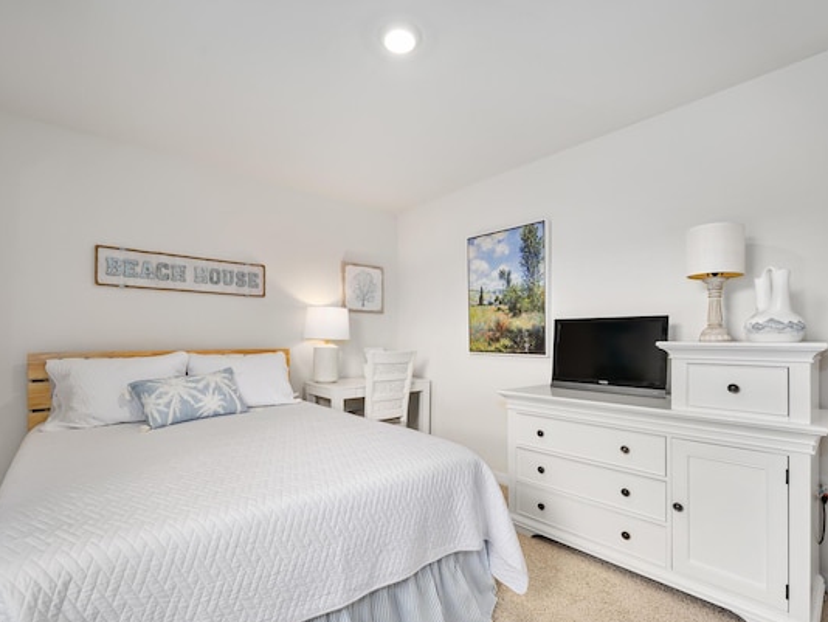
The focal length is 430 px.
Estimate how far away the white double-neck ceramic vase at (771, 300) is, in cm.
176.1
